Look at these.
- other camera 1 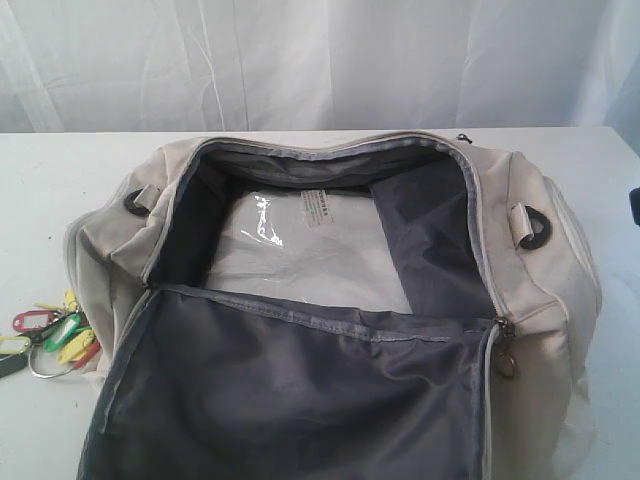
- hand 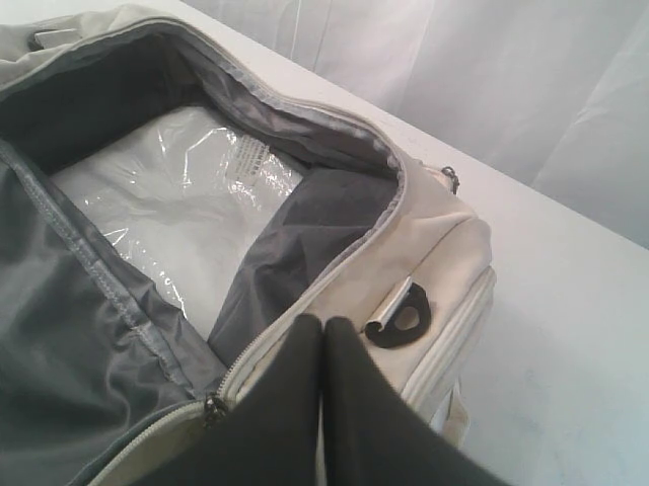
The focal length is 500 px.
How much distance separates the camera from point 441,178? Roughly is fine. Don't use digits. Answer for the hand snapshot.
Forty centimetres.
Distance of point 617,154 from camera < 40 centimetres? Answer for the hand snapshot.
No.
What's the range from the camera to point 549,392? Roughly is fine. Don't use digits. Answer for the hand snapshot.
Forty-nine centimetres.
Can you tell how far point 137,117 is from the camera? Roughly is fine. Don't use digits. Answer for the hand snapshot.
Forty-nine centimetres.
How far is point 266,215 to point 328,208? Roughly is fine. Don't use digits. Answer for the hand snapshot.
Ten centimetres.
